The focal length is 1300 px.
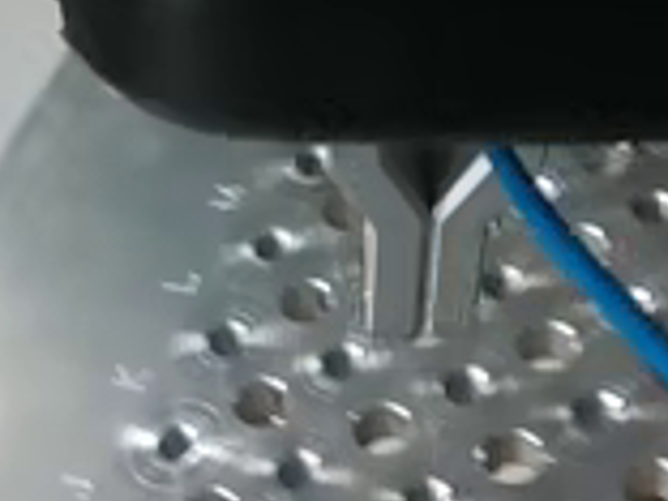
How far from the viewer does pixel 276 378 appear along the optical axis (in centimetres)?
20.4

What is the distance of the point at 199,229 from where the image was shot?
22.7 cm

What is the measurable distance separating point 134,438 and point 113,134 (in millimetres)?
69

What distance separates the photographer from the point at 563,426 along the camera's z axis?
0.190 m

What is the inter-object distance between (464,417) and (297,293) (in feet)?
0.122

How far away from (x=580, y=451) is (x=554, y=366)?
0.052 ft

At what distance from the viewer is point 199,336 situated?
212 millimetres

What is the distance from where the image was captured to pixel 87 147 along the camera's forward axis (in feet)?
0.807

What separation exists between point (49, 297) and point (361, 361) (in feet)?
0.190

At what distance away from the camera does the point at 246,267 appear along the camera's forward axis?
220 mm

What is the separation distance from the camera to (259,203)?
0.228m

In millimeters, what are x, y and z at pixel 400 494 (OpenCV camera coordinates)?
(10, 35, 188)

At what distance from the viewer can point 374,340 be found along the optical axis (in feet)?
0.671

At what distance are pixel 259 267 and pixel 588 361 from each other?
0.058 m

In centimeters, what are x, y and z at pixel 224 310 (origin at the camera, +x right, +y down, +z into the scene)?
(-1.8, 1.0, 21.5)

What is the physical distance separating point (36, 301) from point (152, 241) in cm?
2.2

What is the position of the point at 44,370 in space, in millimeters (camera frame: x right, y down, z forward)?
(-47, 20, 213)

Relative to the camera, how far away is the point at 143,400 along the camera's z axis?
20.6cm
